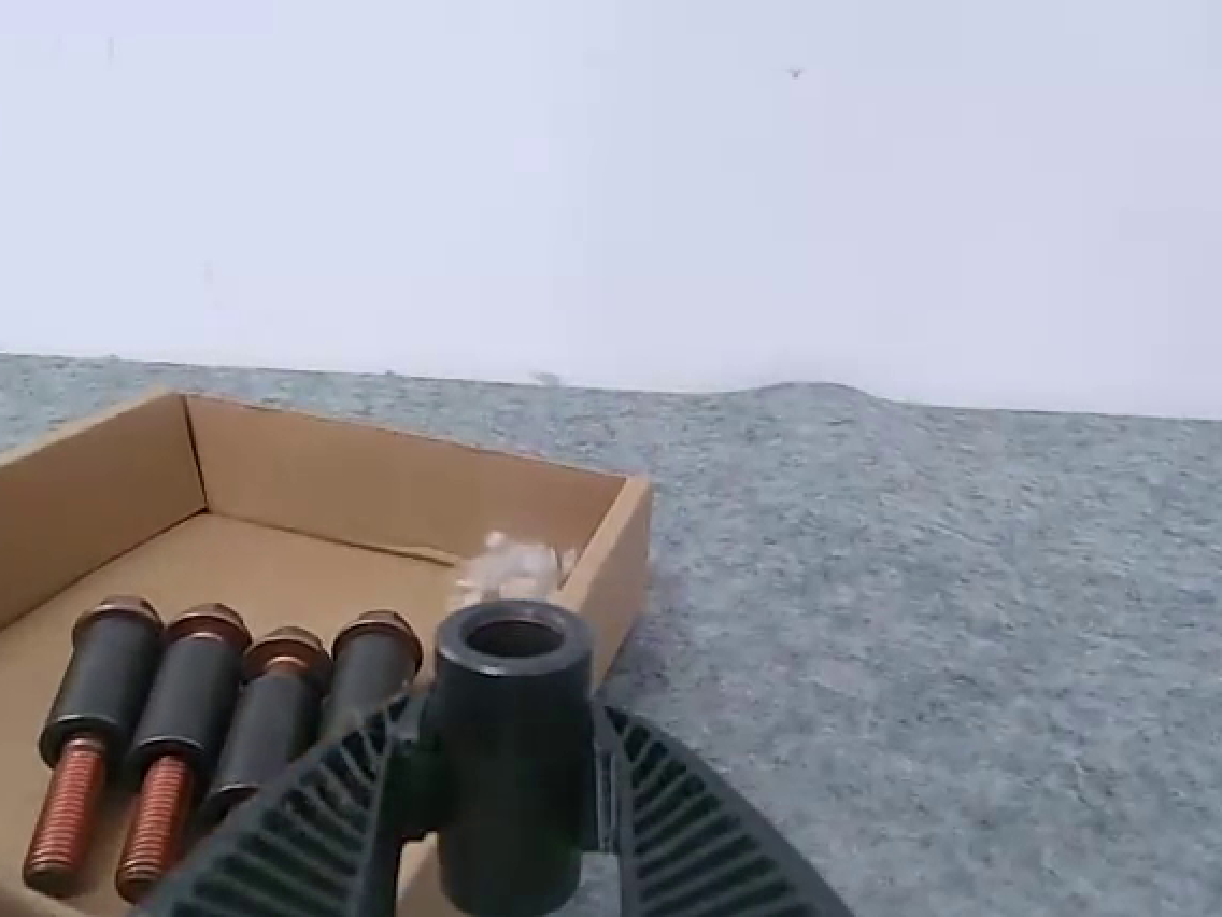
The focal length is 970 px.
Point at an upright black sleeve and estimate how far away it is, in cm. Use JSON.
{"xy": [510, 743], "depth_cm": 10.5}
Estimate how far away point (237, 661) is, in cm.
22.0
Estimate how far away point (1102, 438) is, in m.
0.394
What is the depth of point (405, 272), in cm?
41.5
